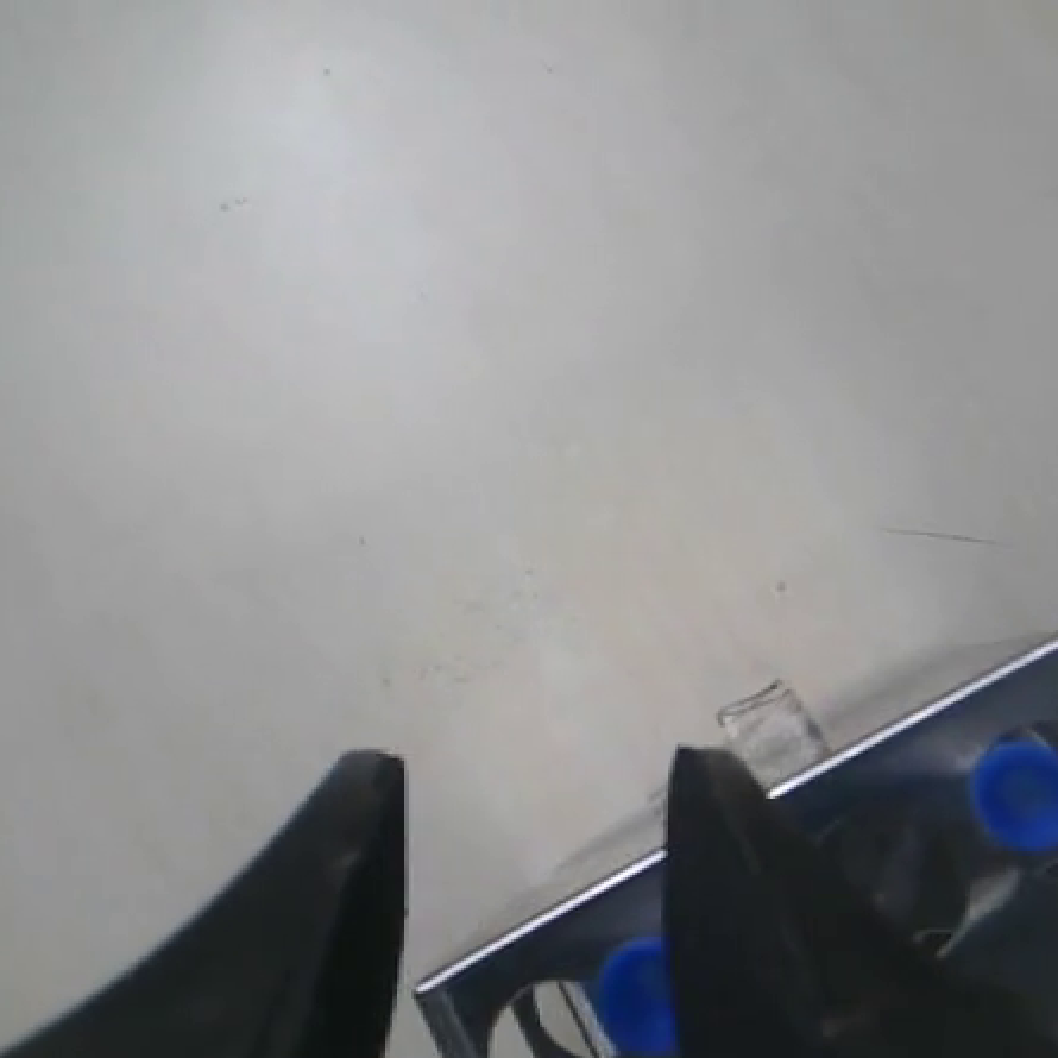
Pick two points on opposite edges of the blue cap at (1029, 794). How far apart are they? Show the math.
True span ≈ 1.2 cm
Edges: (1029, 742), (1029, 852)
Span in pixels = 852 - 742 = 110 px
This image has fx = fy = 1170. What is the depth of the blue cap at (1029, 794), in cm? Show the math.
Depth = focal length * true span / span in pixels = 1170 * 1.2 / 110 = 12.8 cm
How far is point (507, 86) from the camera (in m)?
0.291
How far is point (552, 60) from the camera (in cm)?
29.0
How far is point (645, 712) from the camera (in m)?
0.257
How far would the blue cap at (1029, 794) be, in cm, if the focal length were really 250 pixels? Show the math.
Depth = focal length * true span / span in pixels = 250 * 1.2 / 110 = 2.7 cm
